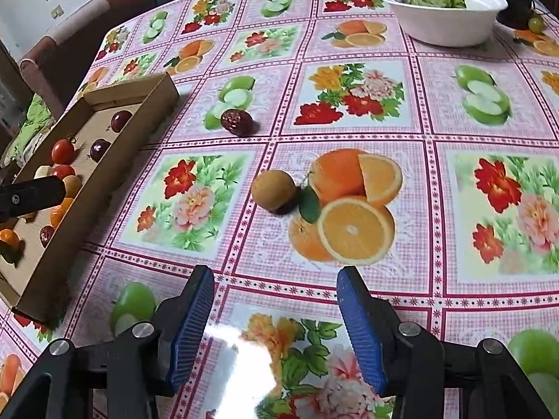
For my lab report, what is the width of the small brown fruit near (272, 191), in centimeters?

2.8

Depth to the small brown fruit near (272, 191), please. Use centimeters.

18.7

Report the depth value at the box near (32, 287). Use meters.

0.177

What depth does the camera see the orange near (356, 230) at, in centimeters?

17.3

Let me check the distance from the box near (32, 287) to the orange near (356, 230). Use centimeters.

25.4

